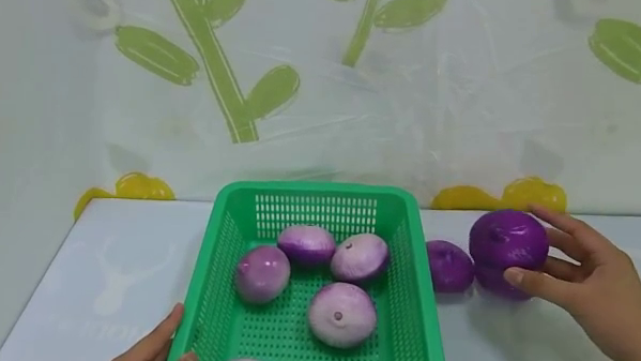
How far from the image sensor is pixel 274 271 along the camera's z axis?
0.634m

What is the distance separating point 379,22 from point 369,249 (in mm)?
317

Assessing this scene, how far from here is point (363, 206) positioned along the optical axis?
2.283 ft

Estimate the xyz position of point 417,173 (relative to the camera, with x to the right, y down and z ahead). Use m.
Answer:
(0.146, -0.014, 0.778)

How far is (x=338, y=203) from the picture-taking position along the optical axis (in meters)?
0.690

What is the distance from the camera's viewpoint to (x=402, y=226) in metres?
0.663

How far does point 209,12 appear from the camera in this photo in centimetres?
61.0

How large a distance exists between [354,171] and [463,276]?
221 millimetres

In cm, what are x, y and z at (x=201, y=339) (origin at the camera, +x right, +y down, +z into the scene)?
(-12.9, 19.0, 55.2)

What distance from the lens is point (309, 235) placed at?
26.05 inches

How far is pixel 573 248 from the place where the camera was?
1.875 ft

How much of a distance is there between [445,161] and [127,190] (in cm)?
50.3

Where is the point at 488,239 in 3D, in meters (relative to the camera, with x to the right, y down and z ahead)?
(0.174, 0.067, 0.546)

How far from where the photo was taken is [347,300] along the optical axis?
23.31 inches

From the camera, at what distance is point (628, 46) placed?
64.3cm

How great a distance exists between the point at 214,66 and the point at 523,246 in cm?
44.5

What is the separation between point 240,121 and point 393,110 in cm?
21.9

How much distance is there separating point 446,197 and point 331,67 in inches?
11.55
